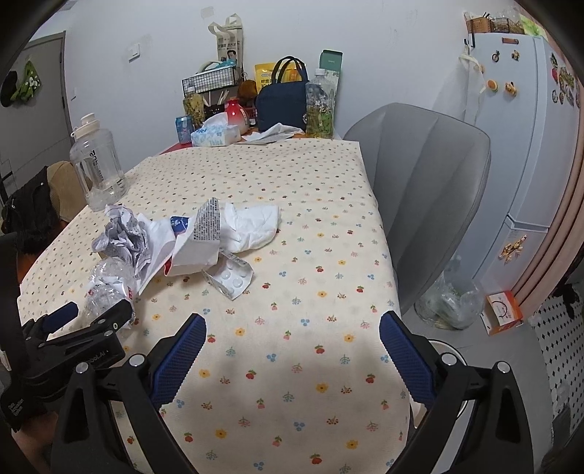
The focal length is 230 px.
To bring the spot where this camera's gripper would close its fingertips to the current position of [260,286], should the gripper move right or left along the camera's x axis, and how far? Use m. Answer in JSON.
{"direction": "left", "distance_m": 0.031}

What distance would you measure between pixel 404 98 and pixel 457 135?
635 millimetres

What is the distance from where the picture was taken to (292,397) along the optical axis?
0.133 metres

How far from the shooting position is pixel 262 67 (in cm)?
66.1

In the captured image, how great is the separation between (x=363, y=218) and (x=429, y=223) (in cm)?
28.4

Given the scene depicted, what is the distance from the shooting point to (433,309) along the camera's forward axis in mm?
870

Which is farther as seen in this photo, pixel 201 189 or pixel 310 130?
pixel 310 130

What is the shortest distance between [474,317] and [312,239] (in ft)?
3.117

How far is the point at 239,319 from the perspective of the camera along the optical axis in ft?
0.604

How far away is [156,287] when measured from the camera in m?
0.210

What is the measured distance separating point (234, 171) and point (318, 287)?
32.8 cm

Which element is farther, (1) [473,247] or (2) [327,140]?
(1) [473,247]

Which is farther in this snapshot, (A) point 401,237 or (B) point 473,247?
(B) point 473,247

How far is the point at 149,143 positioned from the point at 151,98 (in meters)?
0.280

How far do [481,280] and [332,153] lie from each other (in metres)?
0.960

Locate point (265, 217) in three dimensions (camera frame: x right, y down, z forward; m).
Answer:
(-0.031, -0.038, 0.262)

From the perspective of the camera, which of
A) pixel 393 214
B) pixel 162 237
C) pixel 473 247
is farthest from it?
pixel 473 247

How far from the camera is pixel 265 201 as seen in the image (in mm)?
331

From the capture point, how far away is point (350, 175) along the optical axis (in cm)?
40.7

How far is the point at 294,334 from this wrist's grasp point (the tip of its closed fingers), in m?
0.054

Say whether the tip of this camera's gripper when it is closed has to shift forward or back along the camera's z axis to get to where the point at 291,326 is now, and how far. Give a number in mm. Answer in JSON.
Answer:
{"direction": "forward", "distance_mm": 49}

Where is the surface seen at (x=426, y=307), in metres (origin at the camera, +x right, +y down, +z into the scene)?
(0.632, 0.270, 0.895)

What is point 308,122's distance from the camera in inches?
23.82

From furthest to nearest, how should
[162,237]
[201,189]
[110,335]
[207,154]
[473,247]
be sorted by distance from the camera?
[473,247] → [207,154] → [201,189] → [162,237] → [110,335]

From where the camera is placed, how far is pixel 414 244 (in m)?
0.522

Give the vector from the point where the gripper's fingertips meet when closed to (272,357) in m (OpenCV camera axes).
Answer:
(-0.016, 0.046, 0.029)

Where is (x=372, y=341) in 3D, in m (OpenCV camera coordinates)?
(0.066, 0.074, 0.164)
